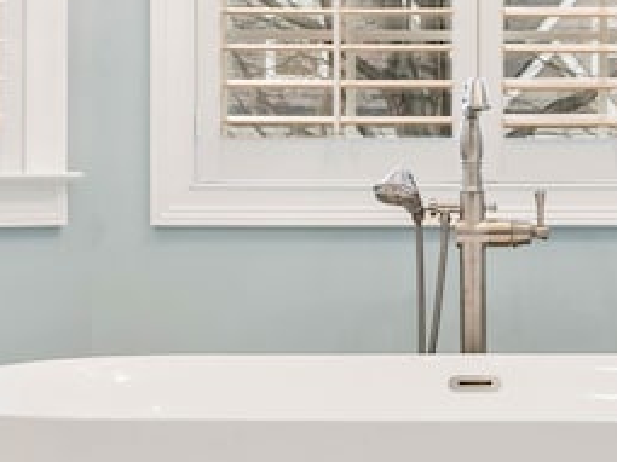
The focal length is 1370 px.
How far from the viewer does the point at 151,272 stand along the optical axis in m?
3.14

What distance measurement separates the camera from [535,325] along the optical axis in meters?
3.03

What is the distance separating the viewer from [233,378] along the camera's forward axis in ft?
8.75

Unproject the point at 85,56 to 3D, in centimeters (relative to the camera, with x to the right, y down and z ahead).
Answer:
(-49, -39, 313)

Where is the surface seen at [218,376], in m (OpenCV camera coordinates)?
(-0.17, 0.28, 2.67)

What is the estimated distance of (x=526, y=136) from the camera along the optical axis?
3.06 meters

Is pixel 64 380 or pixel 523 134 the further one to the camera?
pixel 523 134

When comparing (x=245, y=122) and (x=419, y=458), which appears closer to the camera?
(x=419, y=458)

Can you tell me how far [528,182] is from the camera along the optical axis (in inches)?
120

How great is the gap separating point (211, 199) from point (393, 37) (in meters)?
0.54

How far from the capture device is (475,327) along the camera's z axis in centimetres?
281

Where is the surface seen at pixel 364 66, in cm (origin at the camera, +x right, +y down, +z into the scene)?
(13, -37, 309)

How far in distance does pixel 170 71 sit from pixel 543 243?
3.00ft

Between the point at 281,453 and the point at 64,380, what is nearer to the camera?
the point at 281,453

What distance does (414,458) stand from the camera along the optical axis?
2001 mm

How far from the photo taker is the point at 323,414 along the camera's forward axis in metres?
2.63

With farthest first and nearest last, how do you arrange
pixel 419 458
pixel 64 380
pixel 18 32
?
pixel 18 32 → pixel 64 380 → pixel 419 458

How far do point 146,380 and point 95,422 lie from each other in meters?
0.62

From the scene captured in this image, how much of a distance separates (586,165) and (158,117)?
37.8 inches

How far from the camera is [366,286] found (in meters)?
3.07

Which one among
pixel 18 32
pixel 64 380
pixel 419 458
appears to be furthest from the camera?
pixel 18 32

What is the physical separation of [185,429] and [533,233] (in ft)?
3.34

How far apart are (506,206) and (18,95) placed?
3.57ft
